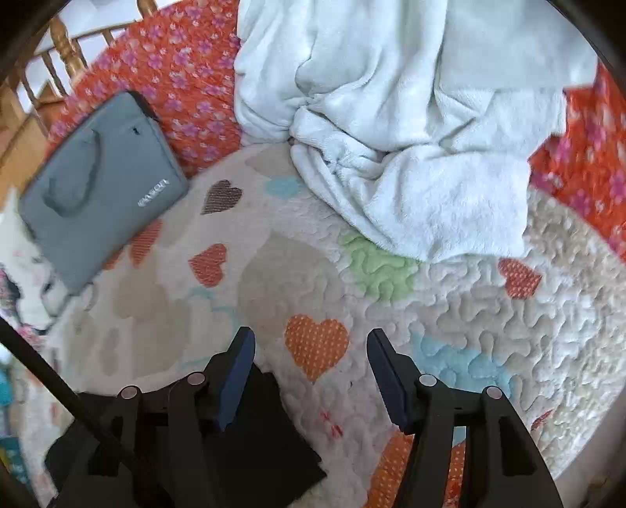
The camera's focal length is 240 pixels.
The rumpled white fleece blanket seen at (411,117) sits deeper in the scene than the spot at pixel (488,131), by 1.9 in.
The spot at pixel (420,164) sits deeper in the scene than the pants seen at (266,438), by 1.8 in.
The spot at pixel (146,342) sits deeper in the scene than the spot at pixel (330,432), by 3.5 in.
The spot at pixel (132,224) sits deeper in the scene than the bedspread seen at (489,313), by 7.7 in.
The camera is separated from the spot at pixel (308,168) by 12.1 in.
From the lens, the spot at pixel (160,317) is about 10.4 in away.
From the rumpled white fleece blanket seen at (411,117) to the bedspread seen at (489,313) it is 8.7 in.
